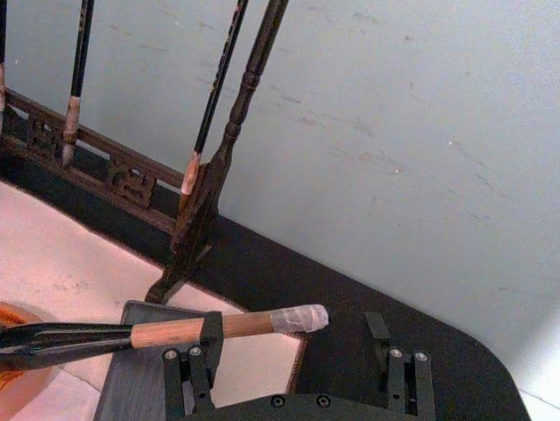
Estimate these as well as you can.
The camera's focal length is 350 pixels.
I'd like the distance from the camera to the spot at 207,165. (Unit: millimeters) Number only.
286
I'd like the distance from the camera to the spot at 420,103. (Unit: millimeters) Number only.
380
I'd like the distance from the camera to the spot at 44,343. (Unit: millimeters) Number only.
187
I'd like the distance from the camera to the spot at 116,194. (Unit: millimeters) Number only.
325
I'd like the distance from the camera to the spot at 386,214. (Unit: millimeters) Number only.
432
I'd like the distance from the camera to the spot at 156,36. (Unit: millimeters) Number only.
430
